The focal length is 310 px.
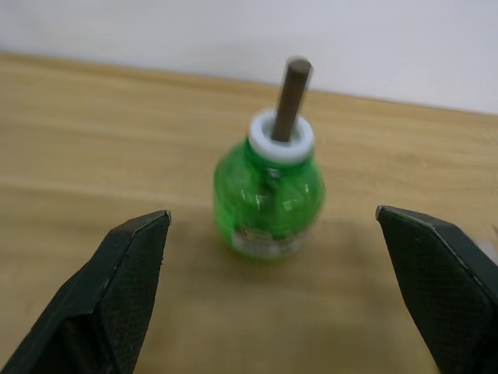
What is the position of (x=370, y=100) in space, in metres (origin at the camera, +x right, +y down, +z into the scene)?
(0.079, -0.056, 0.197)

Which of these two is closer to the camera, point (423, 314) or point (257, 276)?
point (423, 314)

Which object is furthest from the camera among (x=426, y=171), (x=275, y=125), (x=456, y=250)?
(x=426, y=171)

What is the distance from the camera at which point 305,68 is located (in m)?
0.07

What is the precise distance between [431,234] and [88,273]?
81 mm

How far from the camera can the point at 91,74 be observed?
0.18 meters

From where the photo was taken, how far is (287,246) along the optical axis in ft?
0.37

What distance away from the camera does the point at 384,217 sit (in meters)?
0.10

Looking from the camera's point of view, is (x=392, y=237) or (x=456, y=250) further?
(x=392, y=237)

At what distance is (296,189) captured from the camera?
102mm

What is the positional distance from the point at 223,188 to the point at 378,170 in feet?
0.30

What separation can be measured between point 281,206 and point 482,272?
0.06 m

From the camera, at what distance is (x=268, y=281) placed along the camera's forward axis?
11.4 centimetres

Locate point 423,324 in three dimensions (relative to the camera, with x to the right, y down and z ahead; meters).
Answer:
(0.045, 0.036, 0.078)

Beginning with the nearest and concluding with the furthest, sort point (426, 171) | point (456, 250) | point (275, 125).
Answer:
point (456, 250)
point (275, 125)
point (426, 171)

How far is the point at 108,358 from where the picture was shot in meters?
0.06

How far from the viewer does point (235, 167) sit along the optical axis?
10.4 cm

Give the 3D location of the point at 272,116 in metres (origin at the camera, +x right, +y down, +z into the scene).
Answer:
(0.008, -0.022, 0.098)

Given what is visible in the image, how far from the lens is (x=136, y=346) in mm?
72

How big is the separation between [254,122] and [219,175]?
24 mm

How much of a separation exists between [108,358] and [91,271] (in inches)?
0.71

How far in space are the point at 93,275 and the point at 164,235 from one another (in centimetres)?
3.3
